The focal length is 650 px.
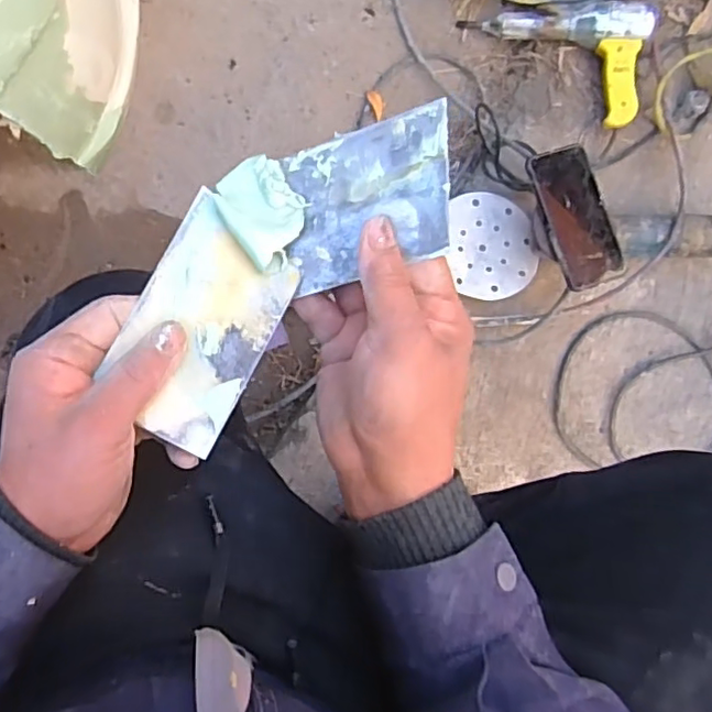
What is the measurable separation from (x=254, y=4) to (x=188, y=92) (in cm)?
14.5

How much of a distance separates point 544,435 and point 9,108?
722mm

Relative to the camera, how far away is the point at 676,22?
918 millimetres

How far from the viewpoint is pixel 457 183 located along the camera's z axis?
2.878 ft

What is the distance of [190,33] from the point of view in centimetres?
82.3

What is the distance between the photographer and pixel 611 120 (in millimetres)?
865

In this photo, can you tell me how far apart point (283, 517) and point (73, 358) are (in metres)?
0.18

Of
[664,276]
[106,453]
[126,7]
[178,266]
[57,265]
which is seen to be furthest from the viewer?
[664,276]

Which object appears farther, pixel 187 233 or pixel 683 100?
pixel 683 100

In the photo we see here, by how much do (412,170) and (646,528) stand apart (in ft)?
0.81

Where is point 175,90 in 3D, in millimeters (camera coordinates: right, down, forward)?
(-233, -342, 823)

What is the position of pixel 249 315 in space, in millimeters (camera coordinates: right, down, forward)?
(-60, -23, 359)

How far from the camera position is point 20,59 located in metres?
0.30

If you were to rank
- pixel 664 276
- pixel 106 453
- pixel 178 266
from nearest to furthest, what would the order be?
pixel 106 453 < pixel 178 266 < pixel 664 276

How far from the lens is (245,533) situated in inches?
17.05

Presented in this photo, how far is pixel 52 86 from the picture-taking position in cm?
33.5

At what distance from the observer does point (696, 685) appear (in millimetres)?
365

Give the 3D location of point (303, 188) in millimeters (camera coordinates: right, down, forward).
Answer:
(-29, -91, 353)

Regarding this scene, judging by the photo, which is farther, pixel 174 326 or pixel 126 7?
pixel 126 7

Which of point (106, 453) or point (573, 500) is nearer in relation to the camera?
point (106, 453)

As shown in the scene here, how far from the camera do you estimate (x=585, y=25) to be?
0.85 metres

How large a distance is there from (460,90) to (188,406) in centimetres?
69.1

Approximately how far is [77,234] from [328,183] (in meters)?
0.57
